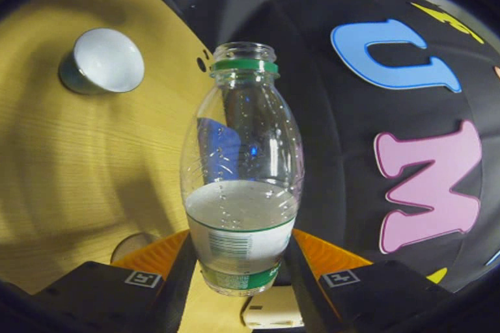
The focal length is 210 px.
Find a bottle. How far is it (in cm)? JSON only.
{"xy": [243, 142], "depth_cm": 9.0}
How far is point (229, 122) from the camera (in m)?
0.090
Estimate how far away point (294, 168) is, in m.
0.098
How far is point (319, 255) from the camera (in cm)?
10.2
